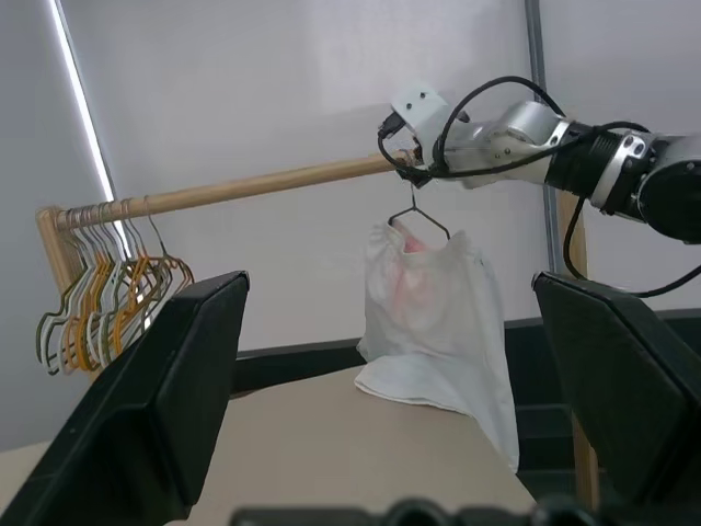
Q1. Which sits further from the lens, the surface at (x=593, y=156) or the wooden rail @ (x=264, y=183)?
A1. wooden rail @ (x=264, y=183)

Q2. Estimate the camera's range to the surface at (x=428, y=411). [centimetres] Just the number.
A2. 55.7

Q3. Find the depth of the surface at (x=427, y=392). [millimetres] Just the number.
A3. 598

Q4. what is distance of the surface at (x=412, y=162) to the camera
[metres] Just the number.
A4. 0.557

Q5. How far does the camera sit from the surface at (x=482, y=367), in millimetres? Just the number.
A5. 602

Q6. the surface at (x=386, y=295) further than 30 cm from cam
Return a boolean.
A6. true

